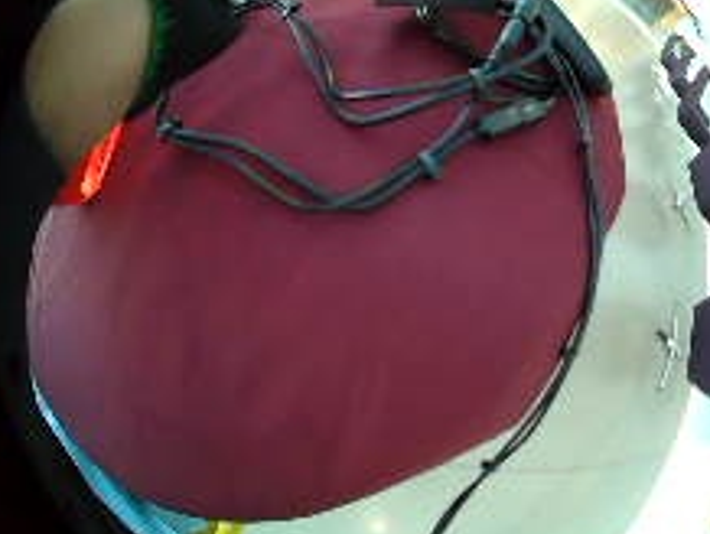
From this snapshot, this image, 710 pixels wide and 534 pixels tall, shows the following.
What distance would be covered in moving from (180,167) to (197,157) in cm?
1.2

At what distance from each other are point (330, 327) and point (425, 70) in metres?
0.157

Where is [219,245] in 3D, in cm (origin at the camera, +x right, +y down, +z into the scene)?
(-6.5, -0.8, 11.9)

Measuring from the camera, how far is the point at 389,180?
11.8 centimetres

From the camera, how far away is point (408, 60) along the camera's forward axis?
132 mm

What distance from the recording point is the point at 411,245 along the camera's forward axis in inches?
4.65

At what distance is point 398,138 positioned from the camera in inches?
4.86

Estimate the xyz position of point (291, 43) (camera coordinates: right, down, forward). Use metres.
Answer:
(-0.050, -0.143, 0.132)

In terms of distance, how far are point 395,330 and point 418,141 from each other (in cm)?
9.3

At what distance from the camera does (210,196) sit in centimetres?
12.1

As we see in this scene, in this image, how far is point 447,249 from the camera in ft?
0.389

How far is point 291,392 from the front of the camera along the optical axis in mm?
112

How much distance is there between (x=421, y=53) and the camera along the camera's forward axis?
132mm

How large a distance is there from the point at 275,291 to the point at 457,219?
9.1 centimetres

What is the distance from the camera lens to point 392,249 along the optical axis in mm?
118

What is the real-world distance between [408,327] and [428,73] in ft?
0.484

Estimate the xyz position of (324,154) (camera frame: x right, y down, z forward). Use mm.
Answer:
(-17, -54, 124)
